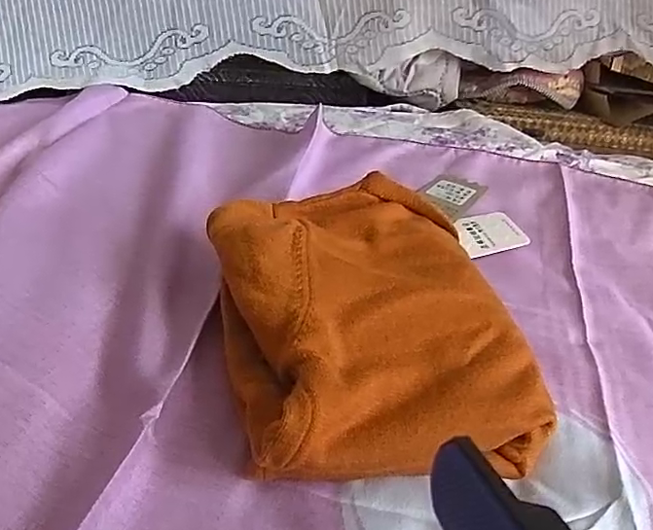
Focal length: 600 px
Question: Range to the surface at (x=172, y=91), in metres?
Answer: 0.637 m or so.

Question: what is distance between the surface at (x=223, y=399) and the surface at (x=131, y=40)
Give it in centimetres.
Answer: Just about 48.0 cm.

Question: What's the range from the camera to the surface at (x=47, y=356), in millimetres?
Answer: Estimated at 279 mm.

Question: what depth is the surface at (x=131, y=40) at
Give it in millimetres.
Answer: Depth: 605 mm.

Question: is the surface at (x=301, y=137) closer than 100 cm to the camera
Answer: yep

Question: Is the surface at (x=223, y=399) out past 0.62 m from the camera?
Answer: nope

